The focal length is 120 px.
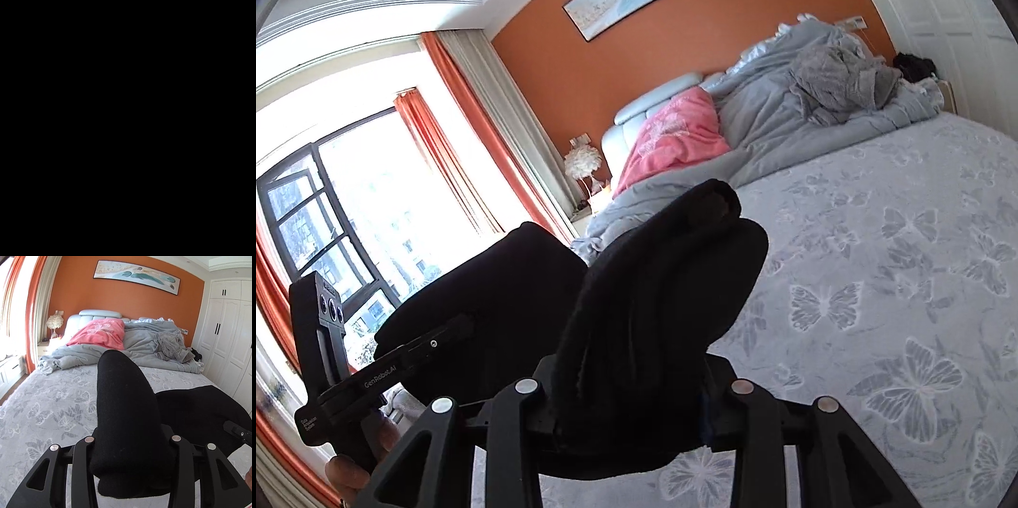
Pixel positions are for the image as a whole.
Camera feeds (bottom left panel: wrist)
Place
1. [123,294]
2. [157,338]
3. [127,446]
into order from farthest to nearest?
[123,294], [157,338], [127,446]

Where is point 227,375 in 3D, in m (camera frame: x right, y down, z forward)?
(1.578, -0.114, 1.378)

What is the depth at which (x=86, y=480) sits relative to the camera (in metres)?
0.04

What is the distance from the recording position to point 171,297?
1618 millimetres

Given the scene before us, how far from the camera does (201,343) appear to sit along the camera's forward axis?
6.574 ft

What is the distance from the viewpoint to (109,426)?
80 mm

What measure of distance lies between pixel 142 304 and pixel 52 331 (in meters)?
1.56

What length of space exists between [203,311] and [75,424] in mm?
2674

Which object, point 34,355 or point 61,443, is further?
point 34,355

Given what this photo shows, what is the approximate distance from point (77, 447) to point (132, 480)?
4.3 cm

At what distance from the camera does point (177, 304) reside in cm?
169.0

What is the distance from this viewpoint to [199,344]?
6.741 feet

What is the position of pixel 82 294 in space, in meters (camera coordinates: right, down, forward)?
(-0.731, -1.421, 1.476)

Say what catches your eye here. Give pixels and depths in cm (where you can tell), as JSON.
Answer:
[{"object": "pink pillow", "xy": [99, 333], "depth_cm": 109.2}, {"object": "lamp", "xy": [54, 322], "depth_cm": 146.6}, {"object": "bed", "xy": [45, 407], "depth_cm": 45.4}, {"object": "black pants", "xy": [124, 401]}, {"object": "rumpled grey duvet", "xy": [151, 341], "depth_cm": 132.8}]

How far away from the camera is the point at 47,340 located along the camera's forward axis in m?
1.63

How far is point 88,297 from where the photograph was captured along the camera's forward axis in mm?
1515

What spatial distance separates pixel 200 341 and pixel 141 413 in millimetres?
2580

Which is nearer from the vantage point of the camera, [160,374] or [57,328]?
[160,374]
